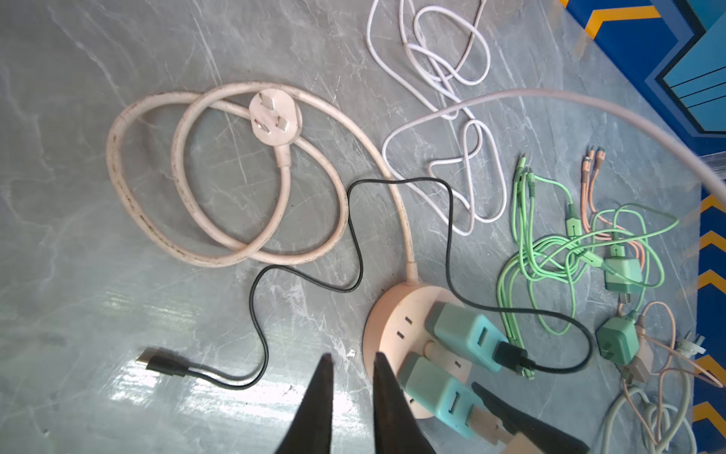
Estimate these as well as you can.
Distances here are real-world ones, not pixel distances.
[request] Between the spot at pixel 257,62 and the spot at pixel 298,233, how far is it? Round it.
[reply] 13 centimetres
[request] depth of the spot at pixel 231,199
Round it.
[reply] 19 centimetres
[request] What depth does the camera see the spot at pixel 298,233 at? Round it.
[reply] 21 centimetres
